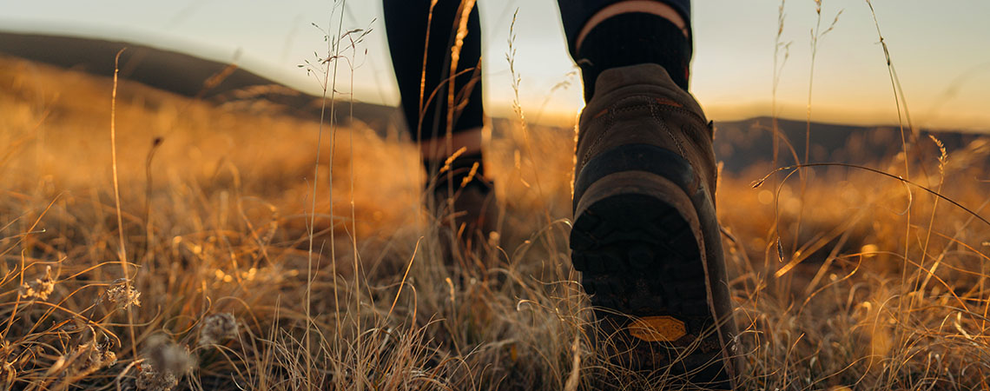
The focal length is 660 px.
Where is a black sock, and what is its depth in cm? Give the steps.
Position in the image: (634, 48)
Edge pixels: (577, 54), (690, 43)
Size in pixels = sqrt((690 - 577)^2 + (54 - 43)^2) = 114 px
True size ≈ 9.0 cm
Depth = focal length * true size / size in pixels = 660 * 9.0 / 114 = 52.1 cm
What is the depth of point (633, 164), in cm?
44.9
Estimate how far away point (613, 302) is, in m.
0.45
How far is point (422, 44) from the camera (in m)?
0.66
